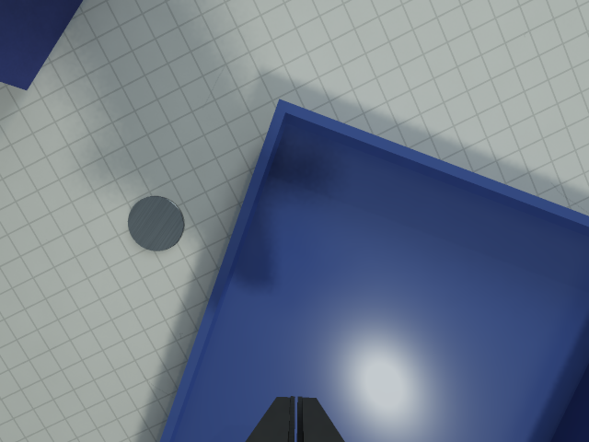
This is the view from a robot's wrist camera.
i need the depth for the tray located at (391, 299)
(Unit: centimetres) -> 15.5 centimeters.
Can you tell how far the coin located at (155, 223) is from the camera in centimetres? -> 15.1 centimeters.
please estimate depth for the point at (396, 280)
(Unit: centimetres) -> 15.4 centimeters.
